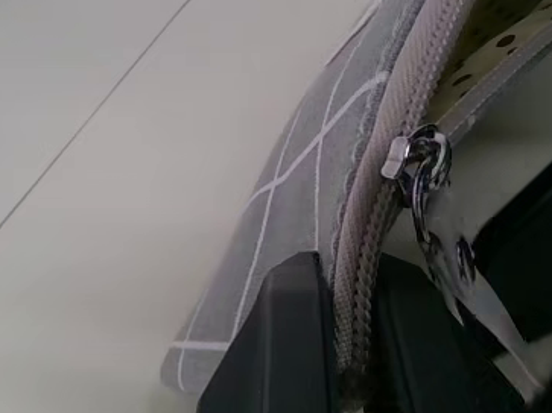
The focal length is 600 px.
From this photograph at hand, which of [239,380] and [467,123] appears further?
[467,123]

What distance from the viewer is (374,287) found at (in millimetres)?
77

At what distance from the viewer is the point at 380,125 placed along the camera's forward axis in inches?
3.30

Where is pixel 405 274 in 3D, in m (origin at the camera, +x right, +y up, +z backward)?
(0.017, -0.009, -0.078)

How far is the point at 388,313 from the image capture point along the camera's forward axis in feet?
0.235

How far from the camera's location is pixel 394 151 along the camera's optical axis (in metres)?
0.082

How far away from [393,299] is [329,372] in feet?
0.044

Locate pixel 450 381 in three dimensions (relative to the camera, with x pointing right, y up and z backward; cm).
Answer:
(1.9, -1.9, -6.4)

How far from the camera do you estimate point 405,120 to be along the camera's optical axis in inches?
3.30

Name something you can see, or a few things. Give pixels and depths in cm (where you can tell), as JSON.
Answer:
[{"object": "zipper slider", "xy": [418, 157], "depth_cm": 8.2}, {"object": "grid pouch", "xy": [310, 157]}]

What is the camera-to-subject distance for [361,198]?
81 mm

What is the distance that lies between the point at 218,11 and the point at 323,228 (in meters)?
0.254

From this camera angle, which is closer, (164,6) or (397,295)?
(397,295)

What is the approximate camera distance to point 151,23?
0.336 metres

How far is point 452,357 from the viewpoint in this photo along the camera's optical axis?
6.7cm

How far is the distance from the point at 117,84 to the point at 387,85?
0.251 metres

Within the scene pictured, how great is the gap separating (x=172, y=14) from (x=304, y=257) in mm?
281

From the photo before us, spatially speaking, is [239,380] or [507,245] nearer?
[239,380]
